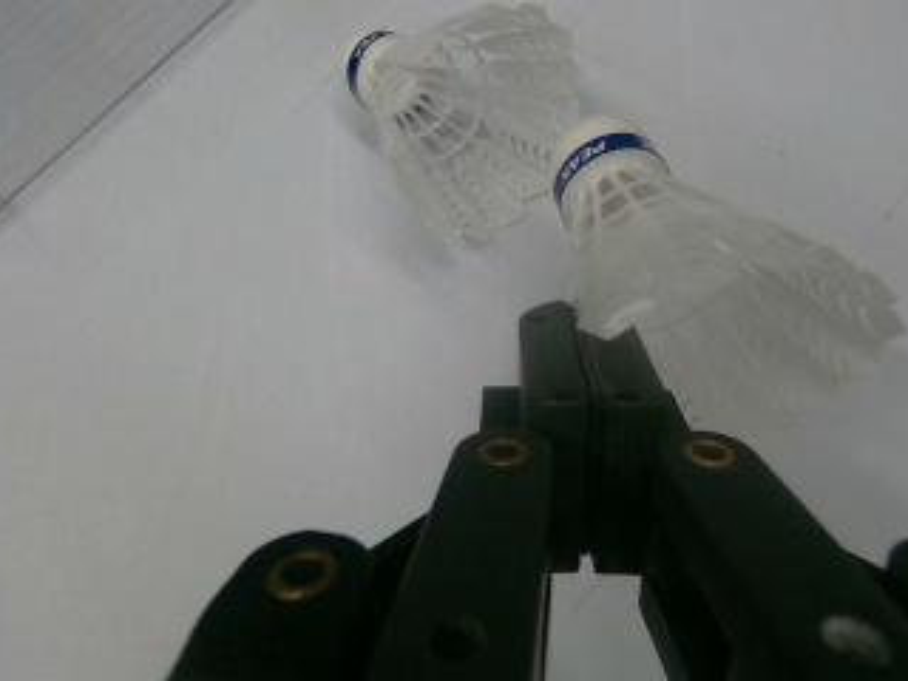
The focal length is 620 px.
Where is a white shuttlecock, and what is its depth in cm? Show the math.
Location: (466, 86)
Endpoints: (383, 147), (577, 103)
Size in the image = √((577 - 383)² + (147 - 103)²) = 199 px
Physical size ≈ 6.4 cm
Distance from the camera = focal length · physical size / size in the image = 620 · 6.4 / 199 = 19.9 cm
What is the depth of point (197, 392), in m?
0.188
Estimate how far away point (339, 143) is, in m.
0.211
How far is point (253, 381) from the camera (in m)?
0.186
